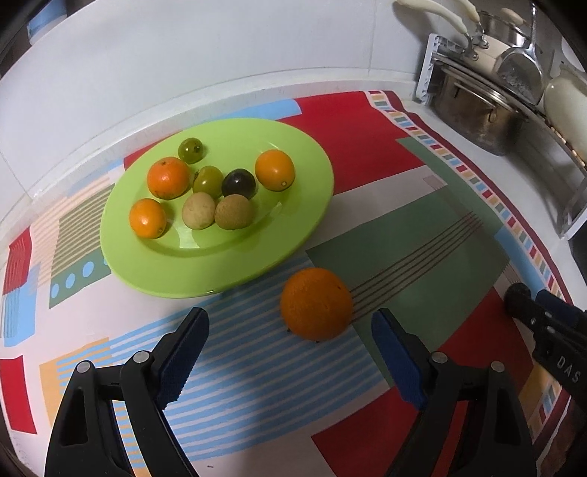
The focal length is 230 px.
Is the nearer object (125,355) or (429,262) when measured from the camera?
(125,355)

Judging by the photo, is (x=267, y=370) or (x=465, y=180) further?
(x=465, y=180)

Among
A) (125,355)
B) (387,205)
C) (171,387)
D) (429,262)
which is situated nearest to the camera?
(171,387)

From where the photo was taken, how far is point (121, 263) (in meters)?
0.136

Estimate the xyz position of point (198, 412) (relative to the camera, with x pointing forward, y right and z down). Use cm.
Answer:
(9.8, -5.5, 10.1)

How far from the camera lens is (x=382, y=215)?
0.181 m

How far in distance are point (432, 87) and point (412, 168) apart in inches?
10.83

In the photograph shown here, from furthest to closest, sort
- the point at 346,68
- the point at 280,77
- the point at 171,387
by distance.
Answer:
the point at 346,68, the point at 280,77, the point at 171,387

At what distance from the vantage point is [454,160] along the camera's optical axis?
24.3cm

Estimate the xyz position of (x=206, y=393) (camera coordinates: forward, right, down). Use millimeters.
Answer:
(105, -51, 90)

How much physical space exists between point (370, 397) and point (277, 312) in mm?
78

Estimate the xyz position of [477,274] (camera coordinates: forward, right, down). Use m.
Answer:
(0.148, 0.158, 0.028)

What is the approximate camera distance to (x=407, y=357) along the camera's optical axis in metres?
0.069

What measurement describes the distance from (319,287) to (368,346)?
54 millimetres

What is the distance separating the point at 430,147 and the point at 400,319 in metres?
0.244

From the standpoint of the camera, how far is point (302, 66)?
0.855 feet

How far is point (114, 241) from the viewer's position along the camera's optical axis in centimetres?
14.7

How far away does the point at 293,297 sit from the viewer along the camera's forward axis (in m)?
0.110

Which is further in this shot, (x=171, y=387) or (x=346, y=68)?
(x=346, y=68)

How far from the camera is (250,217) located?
16.1cm

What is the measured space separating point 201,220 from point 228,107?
0.185 metres

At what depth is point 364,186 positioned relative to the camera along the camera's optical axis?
20.1 centimetres

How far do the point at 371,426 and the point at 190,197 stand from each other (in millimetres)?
195
